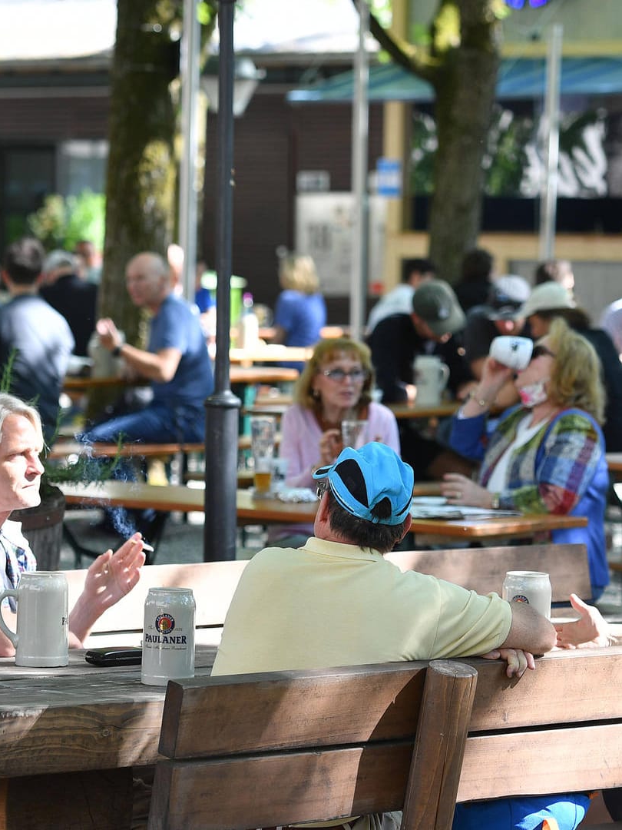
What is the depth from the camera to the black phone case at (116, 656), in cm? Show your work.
Edges: (84, 658), (141, 655)
True size across the line of sight ≈ 11.9 cm
Size in pixels = √((141 - 84)² + (658 - 655)²) = 57 px
Focal length ≈ 3890 px
Distance from the camera = focal length × true size / size in pixels = 3890 × 11.9 / 57 = 812.1 cm
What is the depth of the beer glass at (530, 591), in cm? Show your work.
Edges: (502, 594), (552, 594)
True size across the line of sight ≈ 10.4 cm
Size in pixels = 552 - 502 = 50 px
Distance from the camera = focal length × true size / size in pixels = 3890 × 10.4 / 50 = 809.1 cm
